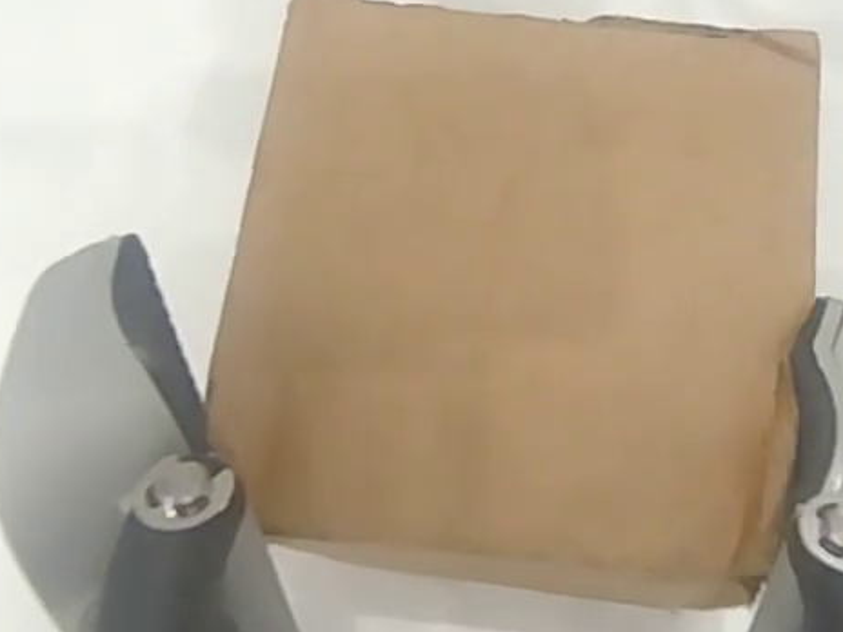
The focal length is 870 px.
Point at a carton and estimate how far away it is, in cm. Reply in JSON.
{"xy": [520, 298], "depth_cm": 12.0}
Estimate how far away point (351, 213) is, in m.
0.125
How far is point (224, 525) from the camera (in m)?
0.085
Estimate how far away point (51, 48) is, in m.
0.232
